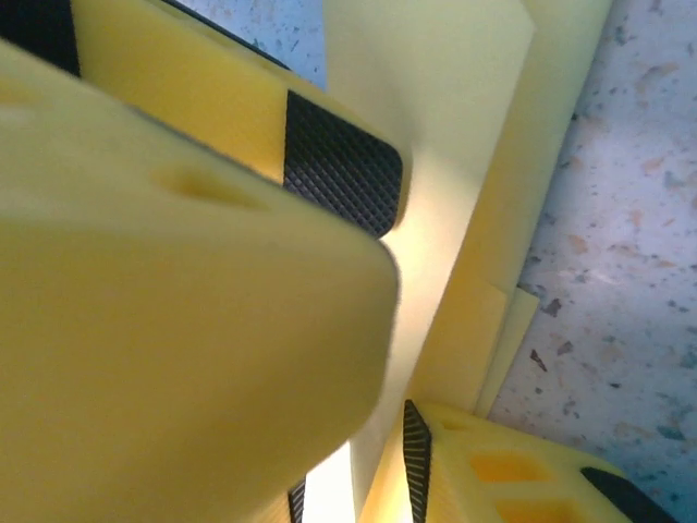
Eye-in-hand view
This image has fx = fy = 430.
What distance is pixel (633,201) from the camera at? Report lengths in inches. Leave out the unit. 2.5
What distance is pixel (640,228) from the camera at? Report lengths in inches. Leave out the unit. 2.5
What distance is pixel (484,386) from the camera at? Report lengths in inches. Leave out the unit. 3.3
